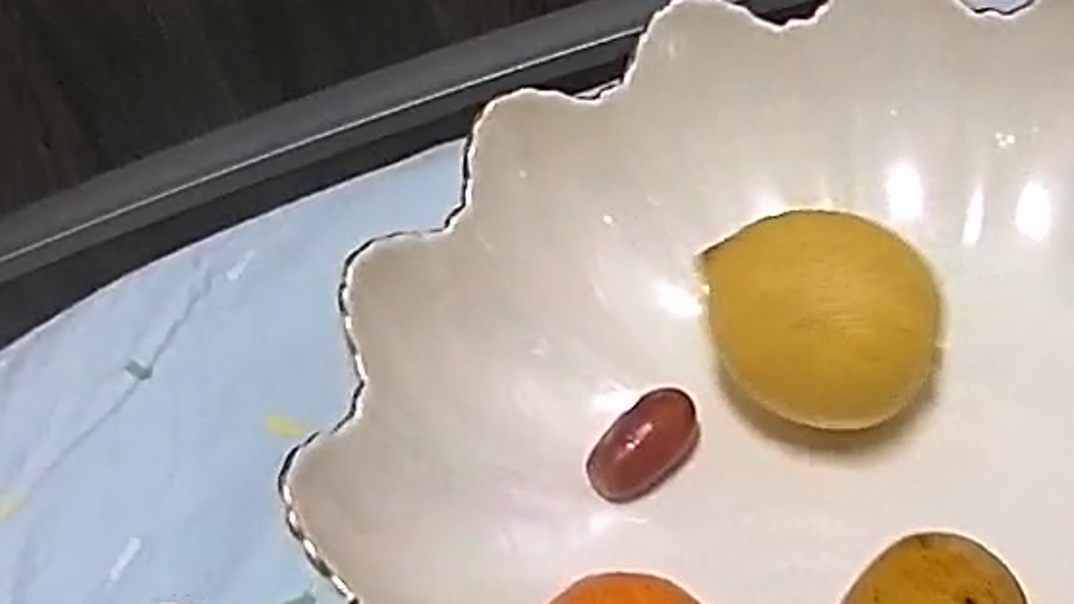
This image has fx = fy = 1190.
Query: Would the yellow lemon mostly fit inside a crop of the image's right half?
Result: yes
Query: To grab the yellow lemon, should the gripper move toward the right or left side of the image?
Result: right
